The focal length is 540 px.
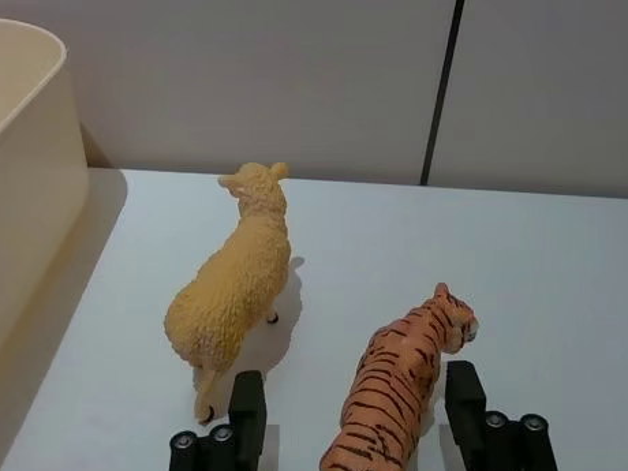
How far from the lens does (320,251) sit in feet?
0.89

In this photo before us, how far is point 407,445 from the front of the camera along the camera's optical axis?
0.15m

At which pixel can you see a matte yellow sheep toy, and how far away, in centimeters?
(234,305), 17.5 centimeters

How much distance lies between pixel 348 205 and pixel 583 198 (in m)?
0.14

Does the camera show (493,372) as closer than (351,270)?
Yes

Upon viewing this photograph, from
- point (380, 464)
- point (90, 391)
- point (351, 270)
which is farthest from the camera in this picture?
point (351, 270)

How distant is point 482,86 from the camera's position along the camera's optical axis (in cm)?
28.2

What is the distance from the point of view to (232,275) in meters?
0.18

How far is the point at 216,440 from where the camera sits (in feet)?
0.49

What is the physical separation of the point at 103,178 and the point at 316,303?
149 mm

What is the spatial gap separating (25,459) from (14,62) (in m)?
0.19

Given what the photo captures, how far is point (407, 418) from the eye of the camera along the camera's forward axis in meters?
0.15

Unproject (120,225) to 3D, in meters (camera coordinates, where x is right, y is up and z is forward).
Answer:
(-0.097, 0.004, 0.278)

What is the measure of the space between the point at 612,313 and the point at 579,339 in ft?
0.09

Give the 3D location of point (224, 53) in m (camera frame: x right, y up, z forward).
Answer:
(-0.045, 0.091, 0.279)

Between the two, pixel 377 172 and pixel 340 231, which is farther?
pixel 377 172

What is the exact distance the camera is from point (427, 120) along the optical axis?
0.30 meters

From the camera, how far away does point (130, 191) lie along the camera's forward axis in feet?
0.99
